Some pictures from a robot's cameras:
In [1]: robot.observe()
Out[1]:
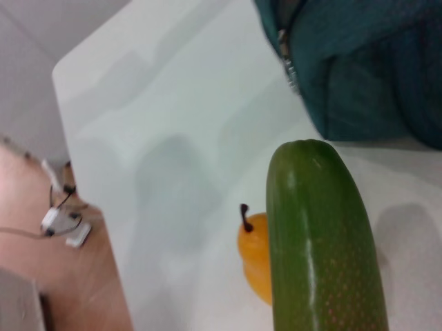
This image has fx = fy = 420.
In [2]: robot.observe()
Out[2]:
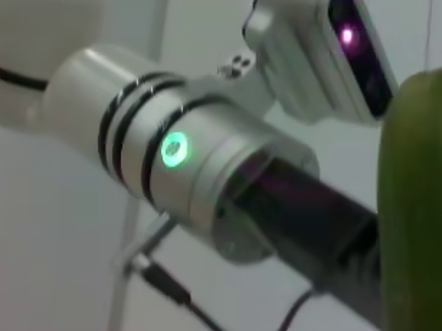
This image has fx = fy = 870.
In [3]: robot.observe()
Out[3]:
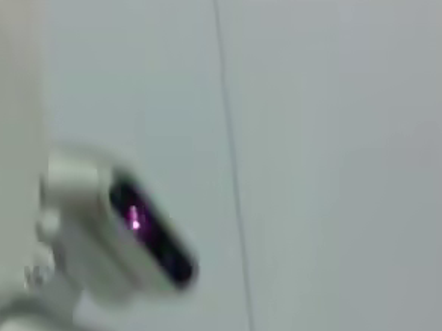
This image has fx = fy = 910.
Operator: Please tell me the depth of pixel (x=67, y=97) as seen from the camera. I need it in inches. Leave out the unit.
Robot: 39.8
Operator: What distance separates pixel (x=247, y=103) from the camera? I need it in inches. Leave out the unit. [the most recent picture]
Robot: 28.0
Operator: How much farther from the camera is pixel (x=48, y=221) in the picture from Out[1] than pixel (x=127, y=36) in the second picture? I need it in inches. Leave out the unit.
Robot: 13.3
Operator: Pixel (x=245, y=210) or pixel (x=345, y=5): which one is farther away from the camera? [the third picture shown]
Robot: pixel (x=245, y=210)
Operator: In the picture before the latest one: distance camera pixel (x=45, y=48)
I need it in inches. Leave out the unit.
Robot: 16.4
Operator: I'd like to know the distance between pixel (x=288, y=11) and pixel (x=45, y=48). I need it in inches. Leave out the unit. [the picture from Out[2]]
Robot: 5.0
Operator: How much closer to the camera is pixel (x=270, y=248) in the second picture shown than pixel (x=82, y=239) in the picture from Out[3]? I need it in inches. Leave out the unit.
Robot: 3.7
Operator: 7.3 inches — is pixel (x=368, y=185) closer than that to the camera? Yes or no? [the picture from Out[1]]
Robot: No
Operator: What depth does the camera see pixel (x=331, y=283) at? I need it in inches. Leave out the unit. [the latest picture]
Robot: 24.5
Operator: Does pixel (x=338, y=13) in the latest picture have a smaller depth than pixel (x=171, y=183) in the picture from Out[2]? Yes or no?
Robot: No
